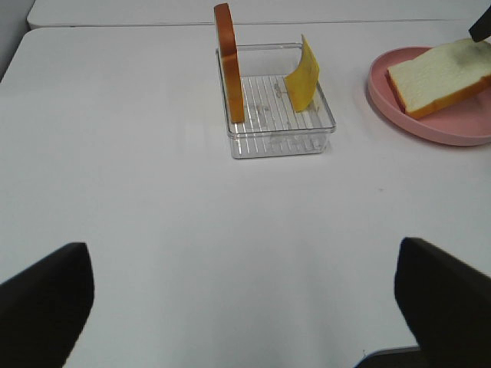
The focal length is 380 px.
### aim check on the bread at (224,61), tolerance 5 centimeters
Yep

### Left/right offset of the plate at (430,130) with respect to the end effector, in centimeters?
Right 24.2 centimeters

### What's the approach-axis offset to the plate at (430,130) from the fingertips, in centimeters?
Approx. 36.5 centimeters

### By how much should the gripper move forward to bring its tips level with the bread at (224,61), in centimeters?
Approx. 35.8 centimeters

